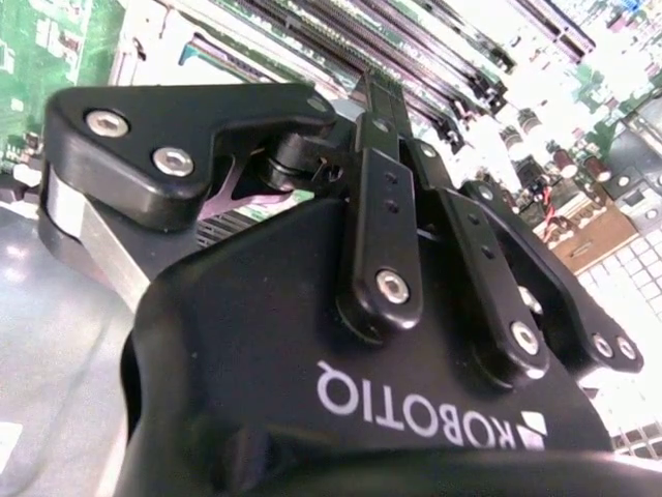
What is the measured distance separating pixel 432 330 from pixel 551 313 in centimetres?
4.1

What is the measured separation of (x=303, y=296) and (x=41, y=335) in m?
0.160

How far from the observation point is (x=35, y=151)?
18.0 cm

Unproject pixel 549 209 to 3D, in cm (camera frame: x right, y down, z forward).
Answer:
(9.2, -1.6, 17.1)

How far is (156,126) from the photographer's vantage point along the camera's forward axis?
0.075m

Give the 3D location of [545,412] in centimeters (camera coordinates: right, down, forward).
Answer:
(3.6, 2.7, 6.7)

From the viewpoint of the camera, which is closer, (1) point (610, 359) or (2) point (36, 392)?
(1) point (610, 359)

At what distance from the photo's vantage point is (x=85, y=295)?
0.189m

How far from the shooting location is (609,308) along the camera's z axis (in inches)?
6.74

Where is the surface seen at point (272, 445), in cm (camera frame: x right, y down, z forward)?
(-0.6, 2.2, 4.5)

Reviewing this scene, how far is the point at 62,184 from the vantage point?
0.236 ft

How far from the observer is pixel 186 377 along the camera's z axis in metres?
0.048

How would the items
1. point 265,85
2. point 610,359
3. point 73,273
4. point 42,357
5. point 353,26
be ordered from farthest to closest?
point 73,273, point 42,357, point 353,26, point 265,85, point 610,359

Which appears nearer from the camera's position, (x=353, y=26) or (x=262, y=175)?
(x=262, y=175)

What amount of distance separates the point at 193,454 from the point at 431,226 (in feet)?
0.228

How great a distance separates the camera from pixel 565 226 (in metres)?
0.192

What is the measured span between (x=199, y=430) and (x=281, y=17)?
0.138 meters

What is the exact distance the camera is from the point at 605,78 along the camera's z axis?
6.22 inches

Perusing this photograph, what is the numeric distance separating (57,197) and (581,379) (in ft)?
0.353

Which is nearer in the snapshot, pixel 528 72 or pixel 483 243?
pixel 483 243

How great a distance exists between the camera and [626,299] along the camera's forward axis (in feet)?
0.547

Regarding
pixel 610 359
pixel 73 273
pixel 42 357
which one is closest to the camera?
pixel 610 359

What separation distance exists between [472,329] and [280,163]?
0.062 metres
